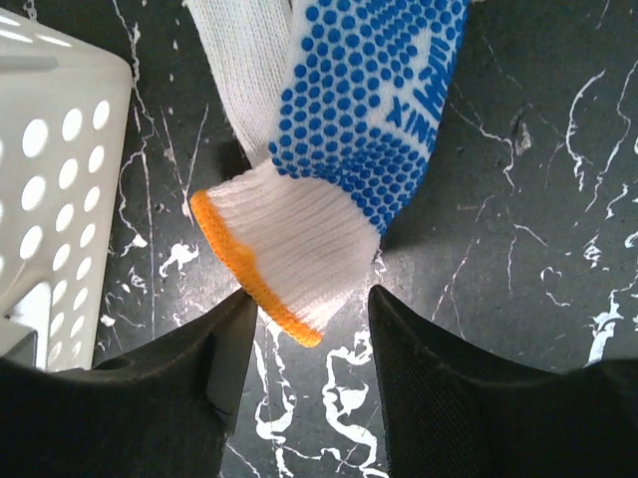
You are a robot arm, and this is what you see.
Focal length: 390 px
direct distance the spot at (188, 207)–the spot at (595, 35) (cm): 15
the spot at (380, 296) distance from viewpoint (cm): 13
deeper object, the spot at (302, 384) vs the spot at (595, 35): spot at (302, 384)
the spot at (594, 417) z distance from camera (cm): 3
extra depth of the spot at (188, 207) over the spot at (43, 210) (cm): 5
